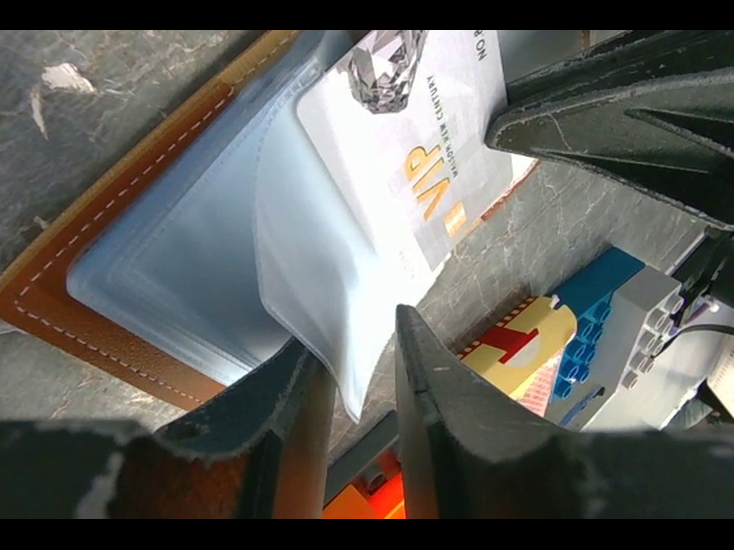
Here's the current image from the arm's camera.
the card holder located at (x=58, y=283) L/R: left
